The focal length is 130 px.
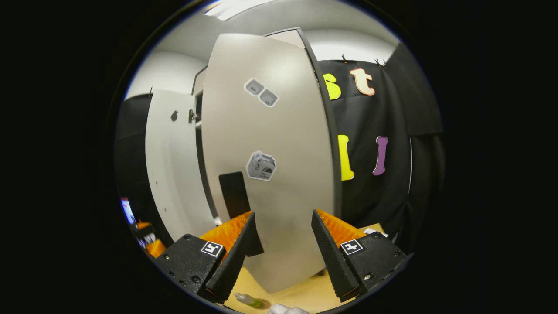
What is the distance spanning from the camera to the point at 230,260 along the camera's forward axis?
6.2cm

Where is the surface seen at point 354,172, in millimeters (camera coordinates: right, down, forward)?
(498, 37, 769)

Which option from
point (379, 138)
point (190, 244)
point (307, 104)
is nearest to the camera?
point (190, 244)

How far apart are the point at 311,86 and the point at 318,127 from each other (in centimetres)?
12.3

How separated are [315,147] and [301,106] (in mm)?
106

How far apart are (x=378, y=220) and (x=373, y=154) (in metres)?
0.664

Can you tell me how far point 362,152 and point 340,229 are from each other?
32.12 inches

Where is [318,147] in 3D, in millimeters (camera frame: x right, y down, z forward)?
(86, -50, 278)

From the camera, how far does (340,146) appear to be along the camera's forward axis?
2.488ft

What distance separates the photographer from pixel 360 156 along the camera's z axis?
737 millimetres

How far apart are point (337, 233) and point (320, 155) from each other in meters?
0.216

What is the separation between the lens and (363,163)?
0.741m

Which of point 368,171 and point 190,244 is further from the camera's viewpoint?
point 368,171

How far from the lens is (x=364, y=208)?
799 millimetres

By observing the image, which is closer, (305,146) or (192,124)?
(305,146)

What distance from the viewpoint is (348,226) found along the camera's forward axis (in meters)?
0.100

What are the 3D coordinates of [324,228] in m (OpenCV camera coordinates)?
(0.041, 0.063, 0.104)

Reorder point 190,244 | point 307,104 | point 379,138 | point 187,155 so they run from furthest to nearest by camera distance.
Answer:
1. point 379,138
2. point 187,155
3. point 307,104
4. point 190,244

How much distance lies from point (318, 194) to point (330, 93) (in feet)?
2.553

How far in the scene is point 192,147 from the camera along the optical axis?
419 mm

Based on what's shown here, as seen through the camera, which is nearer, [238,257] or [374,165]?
[238,257]

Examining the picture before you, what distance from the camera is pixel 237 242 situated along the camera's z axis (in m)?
0.085

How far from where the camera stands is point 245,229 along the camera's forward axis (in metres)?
0.110
